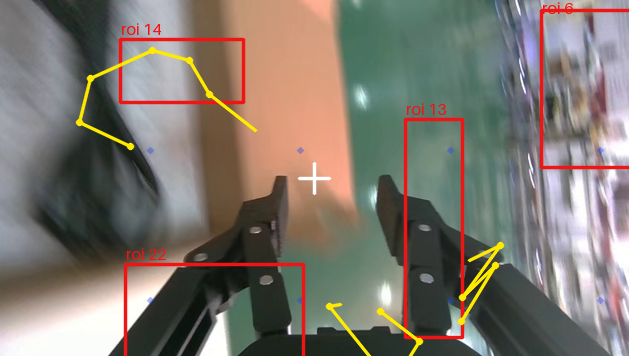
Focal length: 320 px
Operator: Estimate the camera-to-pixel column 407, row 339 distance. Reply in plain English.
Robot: The estimated depth of pixel column 407, row 339 from the camera is 6.8cm.
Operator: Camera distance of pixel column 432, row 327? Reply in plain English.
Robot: Pixel column 432, row 327 is at a depth of 7.6cm.
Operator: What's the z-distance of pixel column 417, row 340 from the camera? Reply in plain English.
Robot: Along the camera's viewing axis, pixel column 417, row 340 is 6.8cm out.
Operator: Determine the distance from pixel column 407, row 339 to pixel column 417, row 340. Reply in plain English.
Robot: distance from pixel column 407, row 339 to pixel column 417, row 340 is roughly 0.2cm
